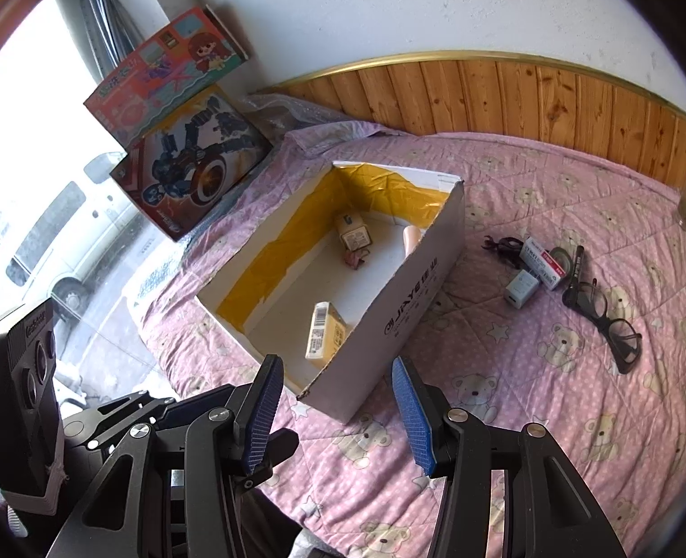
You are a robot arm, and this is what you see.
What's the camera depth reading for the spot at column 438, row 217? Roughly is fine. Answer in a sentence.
Seen from the camera, the spot at column 438, row 217 lies at a depth of 27 cm.
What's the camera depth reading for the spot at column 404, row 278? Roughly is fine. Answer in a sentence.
Seen from the camera, the spot at column 404, row 278 lies at a depth of 25 cm.
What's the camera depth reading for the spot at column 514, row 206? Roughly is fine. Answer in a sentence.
Seen from the camera, the spot at column 514, row 206 lies at a depth of 40 cm.
